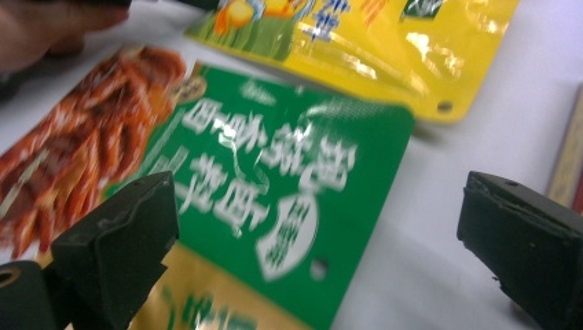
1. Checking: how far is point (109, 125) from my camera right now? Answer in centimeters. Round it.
18 cm.
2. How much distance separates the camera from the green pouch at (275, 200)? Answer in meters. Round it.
0.14 m.
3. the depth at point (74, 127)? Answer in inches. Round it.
7 in.
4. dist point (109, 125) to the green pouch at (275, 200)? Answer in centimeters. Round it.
12 cm.
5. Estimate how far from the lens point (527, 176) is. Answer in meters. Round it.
0.13 m.
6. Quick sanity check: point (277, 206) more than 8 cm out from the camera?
Yes.
